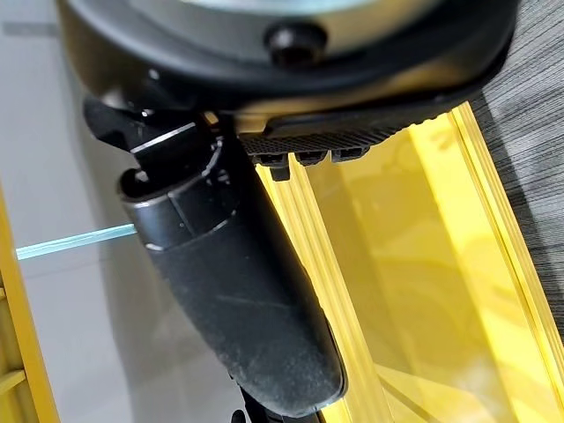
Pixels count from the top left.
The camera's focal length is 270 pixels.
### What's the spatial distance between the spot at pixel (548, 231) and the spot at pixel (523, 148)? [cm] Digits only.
17.4

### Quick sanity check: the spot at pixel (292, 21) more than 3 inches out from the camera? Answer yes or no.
No.

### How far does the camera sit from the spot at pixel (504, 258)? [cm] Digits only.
42.6

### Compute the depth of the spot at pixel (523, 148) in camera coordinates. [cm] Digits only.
53.9

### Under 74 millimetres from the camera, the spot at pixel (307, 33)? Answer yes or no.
Yes.

